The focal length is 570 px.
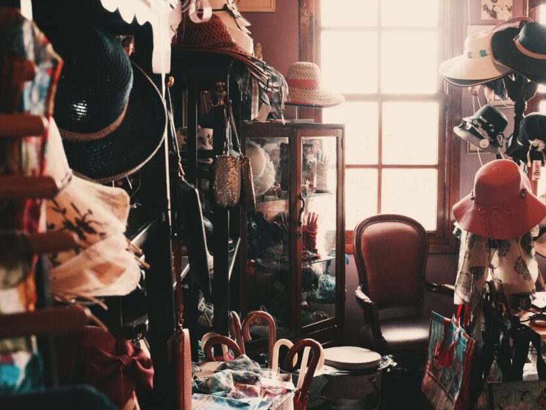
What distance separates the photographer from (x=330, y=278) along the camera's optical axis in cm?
359

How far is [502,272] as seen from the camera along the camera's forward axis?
2.52m

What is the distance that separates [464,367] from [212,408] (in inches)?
57.6

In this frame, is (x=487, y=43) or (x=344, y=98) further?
(x=344, y=98)

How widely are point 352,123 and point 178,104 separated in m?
1.76

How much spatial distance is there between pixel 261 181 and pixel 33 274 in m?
2.51

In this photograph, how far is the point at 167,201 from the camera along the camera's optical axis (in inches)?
49.6

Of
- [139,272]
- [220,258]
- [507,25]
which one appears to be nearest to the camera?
[139,272]

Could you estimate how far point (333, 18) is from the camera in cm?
388

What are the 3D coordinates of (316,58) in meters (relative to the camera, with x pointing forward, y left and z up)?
(3.83, -0.30, 0.99)

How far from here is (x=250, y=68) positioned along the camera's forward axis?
216 cm

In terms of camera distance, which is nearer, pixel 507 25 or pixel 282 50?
pixel 507 25

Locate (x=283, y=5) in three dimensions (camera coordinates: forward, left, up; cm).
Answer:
(376, -7, 132)

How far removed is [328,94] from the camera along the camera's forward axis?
3438 mm

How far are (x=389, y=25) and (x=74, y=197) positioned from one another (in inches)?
142

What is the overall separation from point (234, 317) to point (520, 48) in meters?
1.96

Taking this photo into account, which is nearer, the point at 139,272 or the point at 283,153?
the point at 139,272

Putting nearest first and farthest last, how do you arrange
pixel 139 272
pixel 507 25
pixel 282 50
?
1. pixel 139 272
2. pixel 507 25
3. pixel 282 50

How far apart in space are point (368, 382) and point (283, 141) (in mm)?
1406

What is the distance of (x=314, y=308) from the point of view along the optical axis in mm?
3541

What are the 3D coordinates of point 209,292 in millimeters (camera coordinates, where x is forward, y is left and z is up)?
(1354, 152, -207)

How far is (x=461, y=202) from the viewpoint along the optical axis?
266 centimetres

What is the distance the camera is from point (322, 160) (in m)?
3.46
